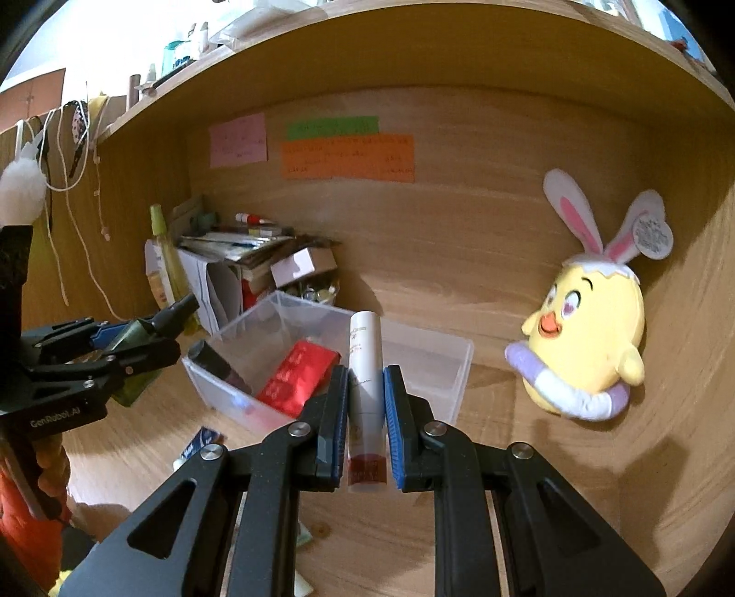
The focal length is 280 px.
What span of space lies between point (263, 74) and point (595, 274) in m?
0.41

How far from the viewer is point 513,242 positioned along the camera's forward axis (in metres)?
0.33

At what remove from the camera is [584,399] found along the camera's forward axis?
186 millimetres

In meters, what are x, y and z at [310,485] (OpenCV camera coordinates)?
(-0.013, 0.046, 0.061)

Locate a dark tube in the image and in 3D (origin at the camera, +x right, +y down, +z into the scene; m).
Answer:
(218,365), at (-0.146, 0.062, 0.258)

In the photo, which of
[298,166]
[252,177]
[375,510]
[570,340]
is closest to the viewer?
[375,510]

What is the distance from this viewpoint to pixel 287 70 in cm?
22.5

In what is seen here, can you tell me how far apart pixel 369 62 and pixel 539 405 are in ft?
1.32

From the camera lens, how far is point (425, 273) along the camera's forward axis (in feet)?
1.30

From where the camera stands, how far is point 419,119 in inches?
11.64

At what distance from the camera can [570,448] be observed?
21.7cm

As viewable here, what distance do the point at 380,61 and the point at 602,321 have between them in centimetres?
32.9

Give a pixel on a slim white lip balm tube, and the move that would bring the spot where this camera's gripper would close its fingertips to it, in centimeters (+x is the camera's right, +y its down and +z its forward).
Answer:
(365, 391), offset (0.0, -0.3, -2.1)

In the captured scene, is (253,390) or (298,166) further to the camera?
(298,166)

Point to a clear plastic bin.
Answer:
[460,368]

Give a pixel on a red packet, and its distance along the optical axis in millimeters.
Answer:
[299, 377], 308 millimeters

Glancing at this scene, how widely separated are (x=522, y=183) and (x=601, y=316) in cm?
18.5

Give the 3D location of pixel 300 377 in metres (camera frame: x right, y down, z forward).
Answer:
(-0.069, 0.081, 0.308)

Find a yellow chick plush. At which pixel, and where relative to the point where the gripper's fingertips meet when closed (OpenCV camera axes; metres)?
[588, 340], offset (0.208, -0.004, 0.070)

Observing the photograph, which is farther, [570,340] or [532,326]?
[532,326]

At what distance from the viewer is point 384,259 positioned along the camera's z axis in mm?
413

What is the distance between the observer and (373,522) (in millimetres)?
185
